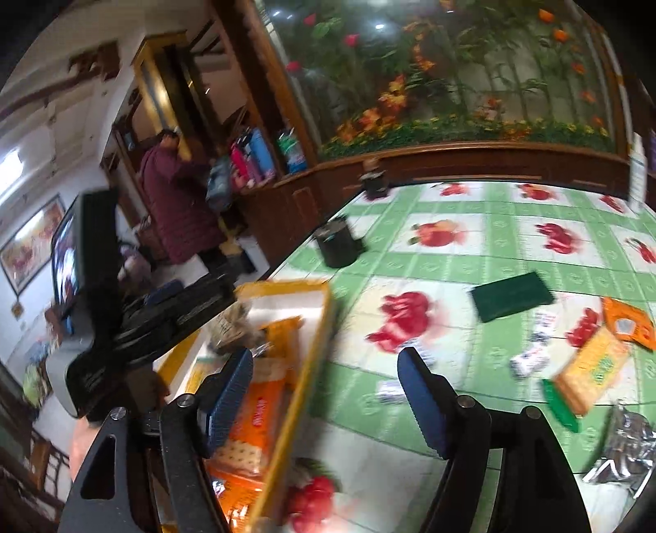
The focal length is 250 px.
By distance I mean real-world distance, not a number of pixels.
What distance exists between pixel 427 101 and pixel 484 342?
3.969 ft

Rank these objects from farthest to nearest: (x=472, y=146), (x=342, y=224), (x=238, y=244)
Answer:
(x=238, y=244), (x=472, y=146), (x=342, y=224)

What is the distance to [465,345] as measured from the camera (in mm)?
202

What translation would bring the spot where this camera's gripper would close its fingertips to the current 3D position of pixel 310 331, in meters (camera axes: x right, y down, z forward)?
(-0.017, 0.019, 0.155)

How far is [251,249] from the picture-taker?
6.666 feet

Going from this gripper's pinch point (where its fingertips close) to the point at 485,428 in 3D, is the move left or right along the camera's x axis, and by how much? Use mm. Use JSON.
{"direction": "right", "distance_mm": 49}

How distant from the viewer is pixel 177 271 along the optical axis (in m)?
3.114

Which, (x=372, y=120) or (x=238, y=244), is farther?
(x=238, y=244)

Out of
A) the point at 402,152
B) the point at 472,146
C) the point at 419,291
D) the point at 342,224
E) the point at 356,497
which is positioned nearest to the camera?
the point at 356,497

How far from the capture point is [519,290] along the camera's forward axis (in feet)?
0.687

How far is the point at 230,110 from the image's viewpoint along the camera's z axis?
5.349 feet

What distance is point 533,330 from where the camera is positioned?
0.177m

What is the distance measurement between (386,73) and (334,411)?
4.425 ft

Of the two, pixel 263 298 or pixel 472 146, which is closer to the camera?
pixel 263 298

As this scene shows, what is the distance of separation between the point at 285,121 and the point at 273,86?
0.921 ft

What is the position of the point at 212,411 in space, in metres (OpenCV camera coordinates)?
(-0.037, 0.043, 0.071)

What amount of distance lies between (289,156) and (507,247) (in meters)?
1.410

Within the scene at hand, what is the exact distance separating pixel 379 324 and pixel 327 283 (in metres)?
0.072

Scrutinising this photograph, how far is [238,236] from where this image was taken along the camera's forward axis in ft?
6.713

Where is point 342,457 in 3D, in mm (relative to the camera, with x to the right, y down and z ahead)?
(14, 136, 162)

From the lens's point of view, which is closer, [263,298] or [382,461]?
[382,461]

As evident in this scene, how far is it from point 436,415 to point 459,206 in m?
0.454

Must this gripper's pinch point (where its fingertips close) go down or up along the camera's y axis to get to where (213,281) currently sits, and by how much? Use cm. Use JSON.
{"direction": "up", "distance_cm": 3.7}

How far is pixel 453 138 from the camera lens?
3.119 feet

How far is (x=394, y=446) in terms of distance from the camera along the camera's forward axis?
0.513 ft

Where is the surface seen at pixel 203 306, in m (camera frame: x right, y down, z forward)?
(-0.071, 0.014, 0.138)

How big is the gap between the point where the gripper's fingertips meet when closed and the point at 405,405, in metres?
0.106
